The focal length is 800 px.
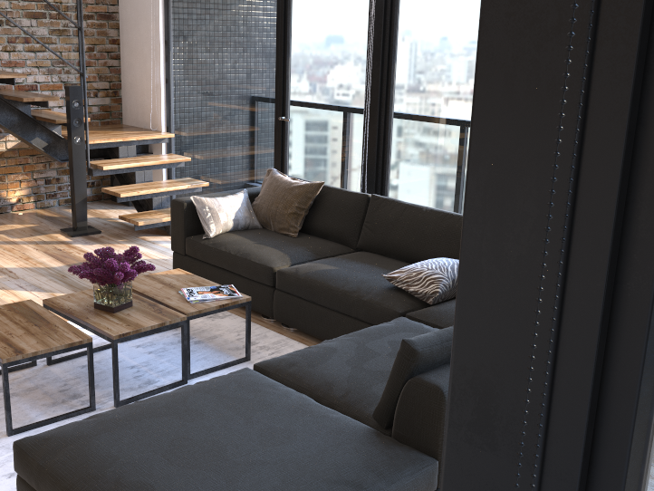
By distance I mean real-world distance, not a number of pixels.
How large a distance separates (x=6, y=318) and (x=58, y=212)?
3.89 meters

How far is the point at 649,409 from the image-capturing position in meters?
0.64

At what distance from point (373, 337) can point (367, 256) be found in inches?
53.7

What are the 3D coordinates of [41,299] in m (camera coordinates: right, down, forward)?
(-1.80, 0.34, 4.99)

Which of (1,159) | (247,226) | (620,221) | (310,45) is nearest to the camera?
(620,221)

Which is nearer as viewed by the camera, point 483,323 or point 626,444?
point 626,444

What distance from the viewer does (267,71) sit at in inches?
250

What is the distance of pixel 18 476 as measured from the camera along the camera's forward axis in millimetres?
2621

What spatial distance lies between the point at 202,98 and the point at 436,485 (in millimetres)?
5068

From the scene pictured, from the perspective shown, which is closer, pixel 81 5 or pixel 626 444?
pixel 626 444

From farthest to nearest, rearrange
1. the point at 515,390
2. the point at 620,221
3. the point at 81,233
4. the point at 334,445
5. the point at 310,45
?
1. the point at 81,233
2. the point at 310,45
3. the point at 334,445
4. the point at 515,390
5. the point at 620,221

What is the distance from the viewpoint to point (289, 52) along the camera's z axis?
6.15 metres

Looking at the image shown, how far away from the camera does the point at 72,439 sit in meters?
2.56

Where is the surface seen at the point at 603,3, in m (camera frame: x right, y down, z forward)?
(0.20, -0.17, 0.59)

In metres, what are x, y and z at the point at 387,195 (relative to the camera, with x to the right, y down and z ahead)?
(0.42, -0.35, 5.66)

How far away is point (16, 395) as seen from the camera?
12.0 ft

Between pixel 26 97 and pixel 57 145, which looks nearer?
pixel 26 97

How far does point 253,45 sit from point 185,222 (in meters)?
1.90

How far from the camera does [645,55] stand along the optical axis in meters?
0.58

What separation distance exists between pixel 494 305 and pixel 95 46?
7481 millimetres

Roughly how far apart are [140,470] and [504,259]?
77.5 inches

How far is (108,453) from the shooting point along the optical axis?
2.47 metres

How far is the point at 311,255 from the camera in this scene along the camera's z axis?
16.1ft
